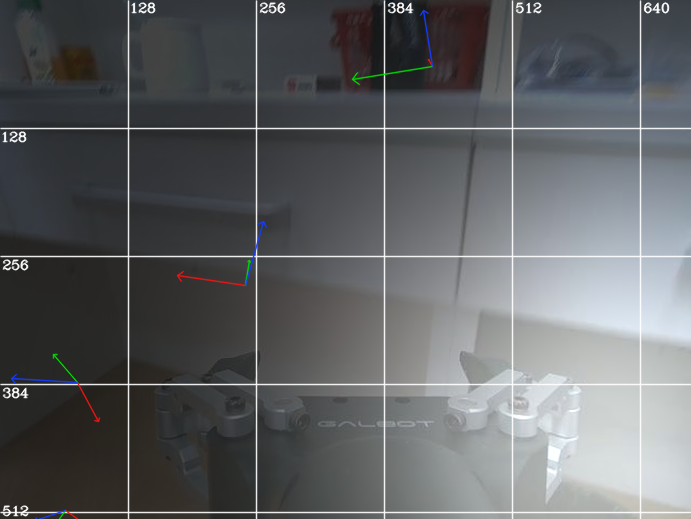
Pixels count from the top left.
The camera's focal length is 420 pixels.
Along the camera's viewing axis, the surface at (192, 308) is 1071 millimeters out.
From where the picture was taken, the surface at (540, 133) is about 274 millimeters away.
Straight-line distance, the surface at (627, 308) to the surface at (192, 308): 970 millimeters.
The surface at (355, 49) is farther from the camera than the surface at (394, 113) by 397 millimeters.
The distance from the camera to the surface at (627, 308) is 295 millimeters.
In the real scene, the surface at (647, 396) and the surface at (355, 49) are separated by 830 millimeters, point to point.
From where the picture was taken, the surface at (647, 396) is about 795 millimeters away.
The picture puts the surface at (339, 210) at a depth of 343 millimeters.
